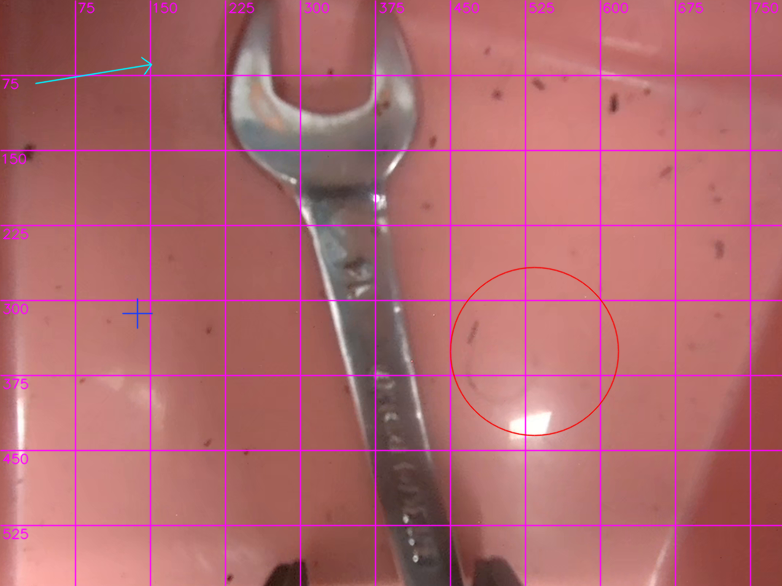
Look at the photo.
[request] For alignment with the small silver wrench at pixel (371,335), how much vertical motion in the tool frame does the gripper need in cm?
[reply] Up by 4.3cm.
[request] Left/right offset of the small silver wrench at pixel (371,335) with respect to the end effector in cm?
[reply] Left by 0.5cm.
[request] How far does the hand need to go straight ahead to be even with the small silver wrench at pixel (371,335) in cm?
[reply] 1.0cm.
